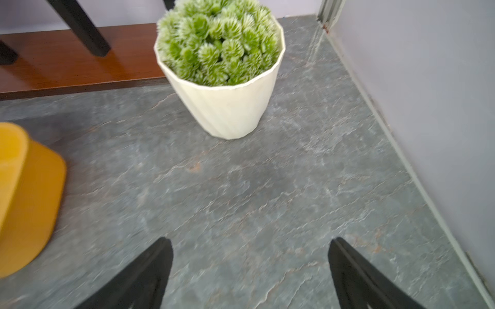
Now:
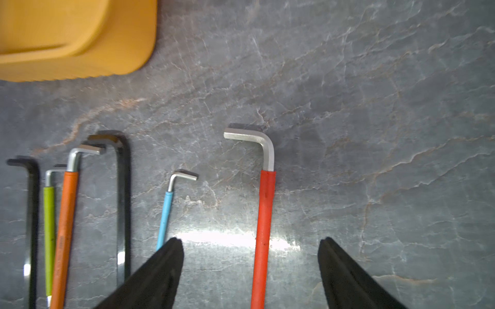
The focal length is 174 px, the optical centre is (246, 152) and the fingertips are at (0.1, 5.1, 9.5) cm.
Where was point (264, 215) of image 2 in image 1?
out of view
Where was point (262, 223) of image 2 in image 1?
out of view
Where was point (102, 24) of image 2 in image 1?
out of view
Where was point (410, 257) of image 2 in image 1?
out of view
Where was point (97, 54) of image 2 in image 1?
out of view
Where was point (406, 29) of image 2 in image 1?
[244, 198]
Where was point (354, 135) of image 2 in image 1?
[223, 286]
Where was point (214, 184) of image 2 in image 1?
out of view
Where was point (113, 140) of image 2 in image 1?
out of view
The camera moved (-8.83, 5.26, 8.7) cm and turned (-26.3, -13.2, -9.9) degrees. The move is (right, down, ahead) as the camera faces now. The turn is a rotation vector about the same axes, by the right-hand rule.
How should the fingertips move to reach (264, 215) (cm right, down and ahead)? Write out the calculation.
Same point in image 1: out of view, so can't triangulate
Depth by eye ≈ 16.3 cm
Right of the camera ≈ 1.6 cm
Down from the camera ≈ 5.6 cm
Offset = (right, down, depth) - fingertips = (1.6, 5.6, 16.3) - (0.1, 5.1, 9.5) = (1.5, 0.5, 6.8) cm
Between the fingers? no
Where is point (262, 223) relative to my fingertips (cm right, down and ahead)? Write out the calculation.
Same point in image 1: out of view, so can't triangulate
Depth by eye ≈ 16.3 cm
Right of the camera ≈ 1.5 cm
Down from the camera ≈ 6.3 cm
Offset = (right, down, depth) - fingertips = (1.5, 6.3, 16.3) - (0.1, 5.1, 9.5) = (1.4, 1.2, 6.8) cm
Between the fingers? no
